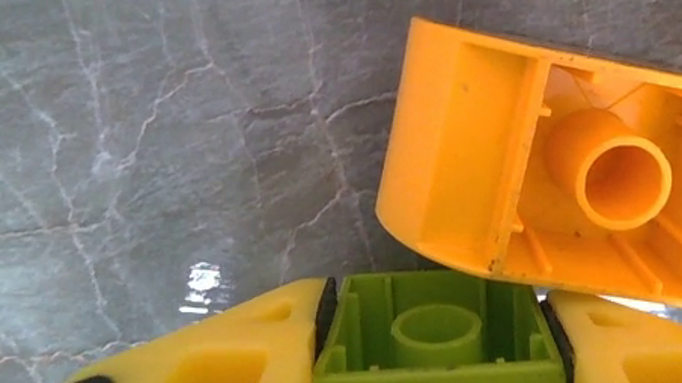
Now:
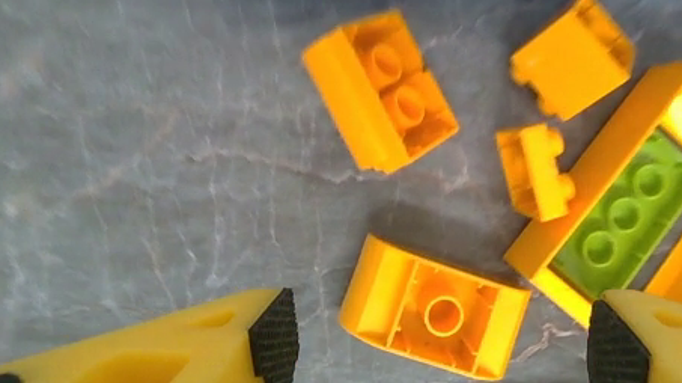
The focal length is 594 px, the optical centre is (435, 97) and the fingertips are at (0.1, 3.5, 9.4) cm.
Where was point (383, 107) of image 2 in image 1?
out of view
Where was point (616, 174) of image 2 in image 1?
out of view
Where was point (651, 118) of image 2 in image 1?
out of view
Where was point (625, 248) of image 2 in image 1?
out of view
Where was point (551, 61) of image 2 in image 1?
out of view
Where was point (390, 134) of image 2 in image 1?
out of view
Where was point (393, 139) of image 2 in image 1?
out of view
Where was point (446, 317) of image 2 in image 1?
[627, 186]
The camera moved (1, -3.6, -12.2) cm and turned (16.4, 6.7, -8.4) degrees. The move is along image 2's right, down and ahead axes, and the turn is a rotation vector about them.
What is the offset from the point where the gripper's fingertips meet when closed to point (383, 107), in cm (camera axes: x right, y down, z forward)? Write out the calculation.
Match in image 1: out of view, so can't triangulate
Depth by eye ≈ 18.3 cm
Right of the camera = (x − centre x) × depth / focal length = (383 − 435) × 18.3 / 594 = -1.6 cm
Down from the camera = (y − centre y) × depth / focal length = (107 − 97) × 18.3 / 594 = 0.3 cm
From the fingertips = (right, down, depth) − fingertips = (-1.6, 0.3, 18.3) − (0.1, 3.5, 9.4) = (-1.7, -3.2, 8.9) cm
Is that point where the fingertips would close? no
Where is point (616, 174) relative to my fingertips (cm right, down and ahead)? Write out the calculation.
Match in image 1: out of view, so can't triangulate
Depth by eye ≈ 19.7 cm
Right of the camera = (x − centre x) × depth / focal length = (616 − 435) × 19.7 / 594 = 6.0 cm
Down from the camera = (y − centre y) × depth / focal length = (174 − 97) × 19.7 / 594 = 2.6 cm
From the fingertips = (right, down, depth) − fingertips = (6.0, 2.6, 19.7) − (0.1, 3.5, 9.4) = (5.9, -0.9, 10.3) cm
Is that point where the fingertips would close? no
